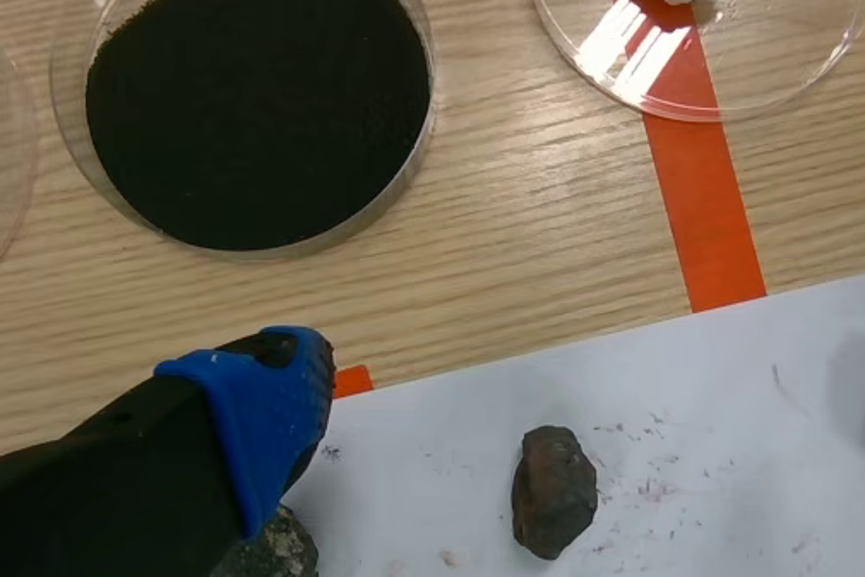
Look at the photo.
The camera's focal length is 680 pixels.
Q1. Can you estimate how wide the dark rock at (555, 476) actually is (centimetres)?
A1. 2 centimetres

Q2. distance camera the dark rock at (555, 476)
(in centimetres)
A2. 15 centimetres

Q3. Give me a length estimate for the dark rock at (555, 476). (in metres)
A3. 0.03 metres

